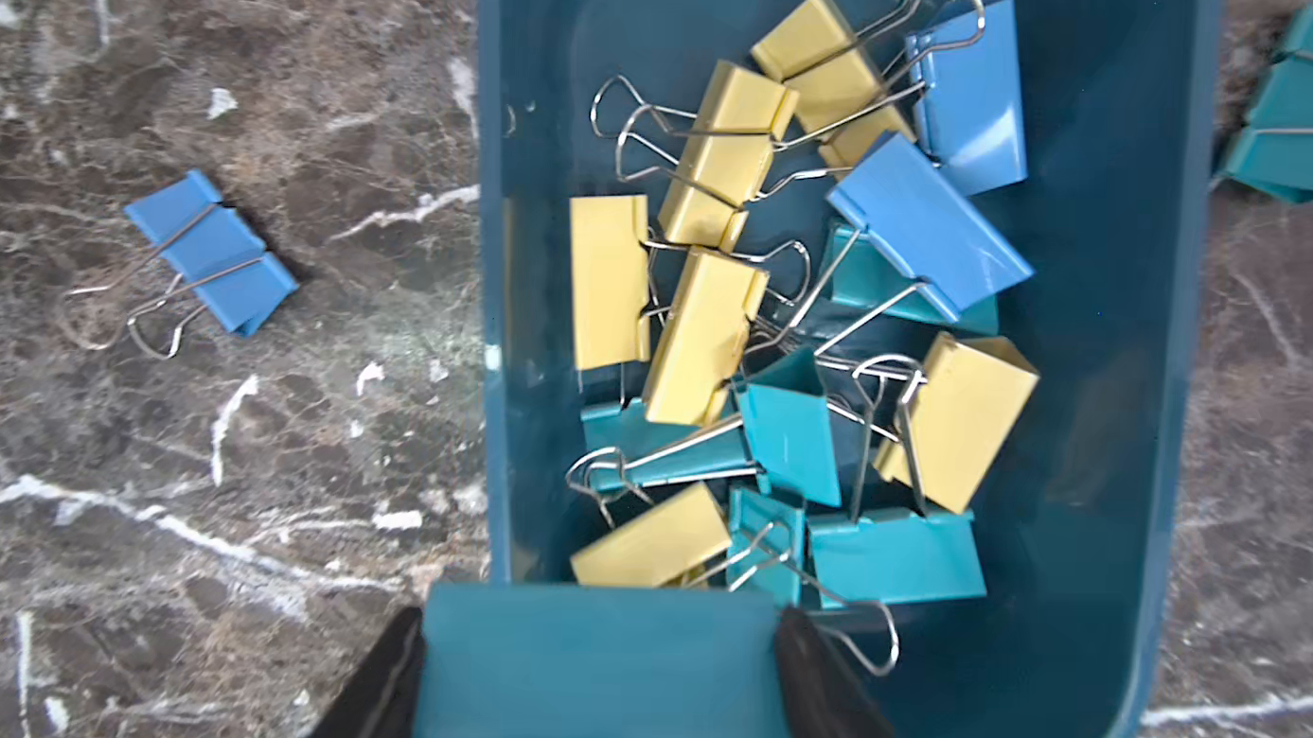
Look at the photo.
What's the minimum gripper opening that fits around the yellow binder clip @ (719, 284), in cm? roughly 2.6 cm
